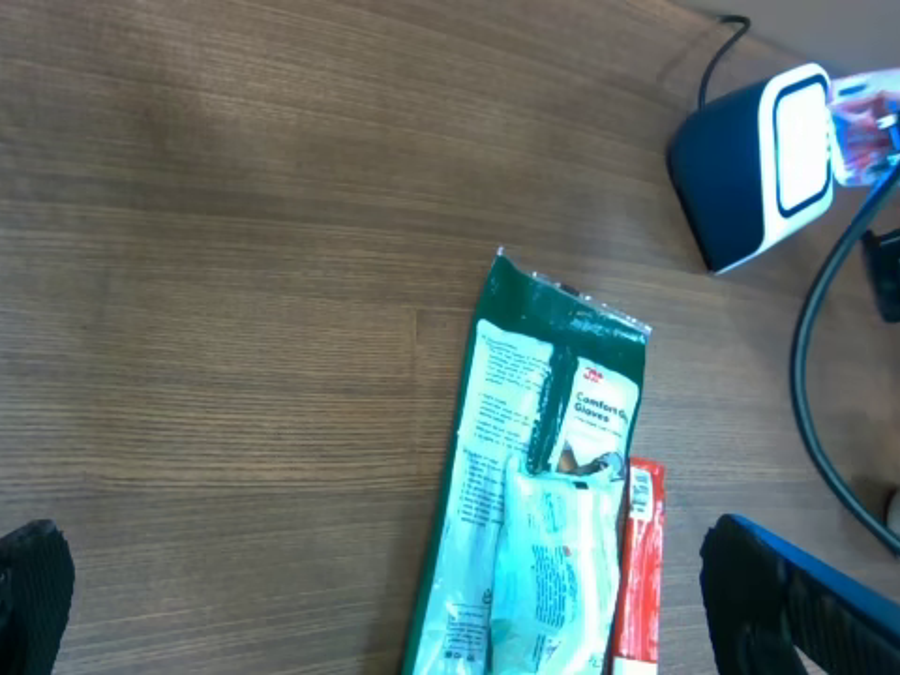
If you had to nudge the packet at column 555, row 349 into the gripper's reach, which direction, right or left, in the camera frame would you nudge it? left
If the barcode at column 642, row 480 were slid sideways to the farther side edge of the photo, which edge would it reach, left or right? left
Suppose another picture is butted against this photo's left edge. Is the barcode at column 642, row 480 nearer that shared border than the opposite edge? no
